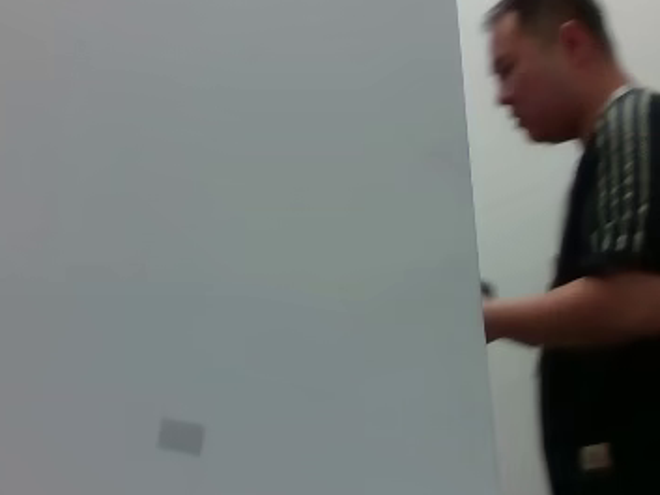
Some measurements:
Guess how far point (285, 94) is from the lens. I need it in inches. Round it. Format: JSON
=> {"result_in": 30}
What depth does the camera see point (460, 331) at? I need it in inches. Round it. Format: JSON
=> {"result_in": 29}
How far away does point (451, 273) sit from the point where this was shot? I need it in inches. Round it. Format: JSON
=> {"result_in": 30}
